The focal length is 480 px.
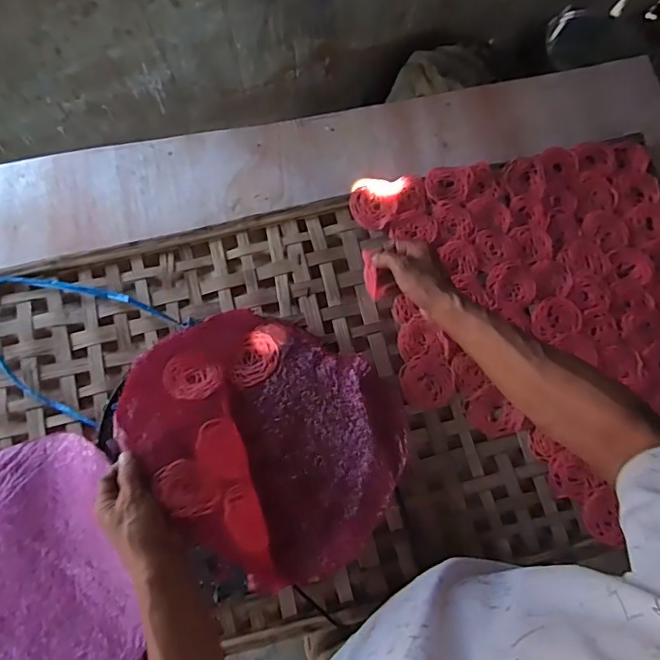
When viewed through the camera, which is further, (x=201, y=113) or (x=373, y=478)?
(x=201, y=113)

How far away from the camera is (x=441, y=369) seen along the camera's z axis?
2.301ft

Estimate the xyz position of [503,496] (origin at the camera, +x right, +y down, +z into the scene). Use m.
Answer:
(0.235, 0.225, 0.653)

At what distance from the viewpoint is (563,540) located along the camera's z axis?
0.63 m

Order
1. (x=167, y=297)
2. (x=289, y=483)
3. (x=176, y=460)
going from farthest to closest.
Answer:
(x=167, y=297) > (x=289, y=483) > (x=176, y=460)

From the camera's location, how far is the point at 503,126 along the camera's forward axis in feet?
2.74

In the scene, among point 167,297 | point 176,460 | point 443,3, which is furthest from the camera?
point 443,3

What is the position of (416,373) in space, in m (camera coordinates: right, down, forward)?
(0.126, 0.064, 0.697)

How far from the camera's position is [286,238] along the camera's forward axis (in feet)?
2.47

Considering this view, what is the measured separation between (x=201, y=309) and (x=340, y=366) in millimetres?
234

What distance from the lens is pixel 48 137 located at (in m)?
1.14

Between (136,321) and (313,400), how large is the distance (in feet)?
0.97

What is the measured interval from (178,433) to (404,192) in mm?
485

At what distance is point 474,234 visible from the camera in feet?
2.45

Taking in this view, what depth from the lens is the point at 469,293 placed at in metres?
0.72

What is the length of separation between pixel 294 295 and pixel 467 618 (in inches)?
18.81

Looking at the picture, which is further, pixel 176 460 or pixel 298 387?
pixel 298 387

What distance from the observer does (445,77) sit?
133.6 cm

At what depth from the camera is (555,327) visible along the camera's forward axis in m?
0.71

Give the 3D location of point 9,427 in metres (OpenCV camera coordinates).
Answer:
(-0.455, 0.139, 0.684)

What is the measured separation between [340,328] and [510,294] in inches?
10.31

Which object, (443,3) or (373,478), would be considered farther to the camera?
(443,3)

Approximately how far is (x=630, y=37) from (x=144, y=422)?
6.312 ft
